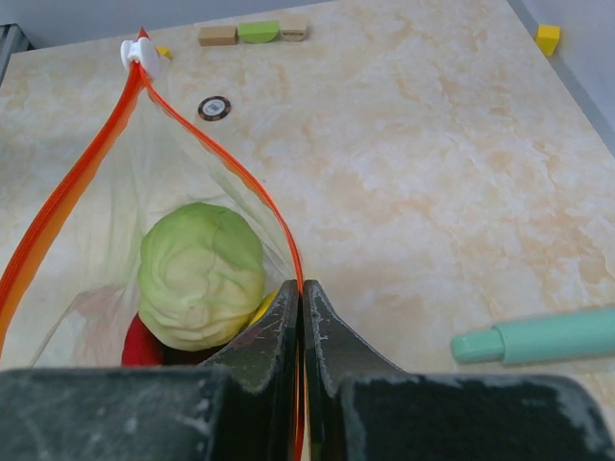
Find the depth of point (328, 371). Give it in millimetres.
74 mm

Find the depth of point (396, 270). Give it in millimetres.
381 mm

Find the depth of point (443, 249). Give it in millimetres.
388 mm

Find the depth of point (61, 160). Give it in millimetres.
483 mm

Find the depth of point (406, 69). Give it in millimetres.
515 mm

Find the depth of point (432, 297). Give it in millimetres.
365 mm

